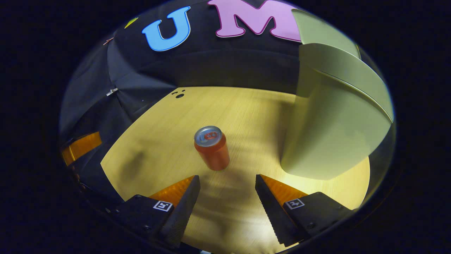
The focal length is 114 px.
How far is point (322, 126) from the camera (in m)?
0.112
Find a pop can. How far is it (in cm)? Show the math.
Location: (212, 148)
Endpoints: (197, 151), (227, 146)
Size in pixels = √((227 − 197)² + (151 − 146)²) = 30 px
Real size ≈ 5.5 cm
Distance from the camera = focal length × real size ÷ size in pixels = 114 × 5.5 ÷ 30 = 20.9 cm
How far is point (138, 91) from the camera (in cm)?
59.4
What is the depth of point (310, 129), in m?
0.131
